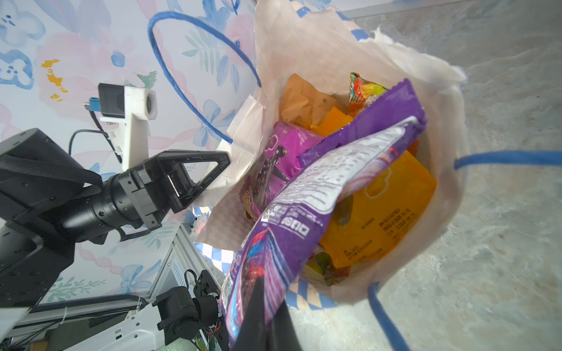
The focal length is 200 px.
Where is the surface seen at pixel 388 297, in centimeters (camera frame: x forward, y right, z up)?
(29.5, 18.4, -17.2)

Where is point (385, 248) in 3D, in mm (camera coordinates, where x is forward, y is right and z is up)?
(193, 117, -67)

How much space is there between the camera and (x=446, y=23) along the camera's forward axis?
0.339 metres

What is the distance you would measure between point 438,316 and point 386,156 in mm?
300

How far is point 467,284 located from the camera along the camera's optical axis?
249 millimetres

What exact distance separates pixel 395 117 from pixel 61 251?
33.2 centimetres

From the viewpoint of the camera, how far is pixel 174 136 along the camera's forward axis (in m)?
0.585

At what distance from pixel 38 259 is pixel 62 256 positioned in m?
0.018

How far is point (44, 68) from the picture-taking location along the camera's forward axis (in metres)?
0.379

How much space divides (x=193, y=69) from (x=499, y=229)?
0.683m

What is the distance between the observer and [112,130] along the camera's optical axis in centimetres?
22.1

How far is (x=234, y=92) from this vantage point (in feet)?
2.185

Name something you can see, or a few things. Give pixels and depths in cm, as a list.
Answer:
- purple packet (282, 252): 7.6 cm

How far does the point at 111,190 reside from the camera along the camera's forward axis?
0.220 meters

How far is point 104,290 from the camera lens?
0.625m

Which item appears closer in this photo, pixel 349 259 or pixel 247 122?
pixel 349 259

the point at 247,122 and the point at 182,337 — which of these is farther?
the point at 182,337

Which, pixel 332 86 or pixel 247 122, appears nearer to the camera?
pixel 247 122
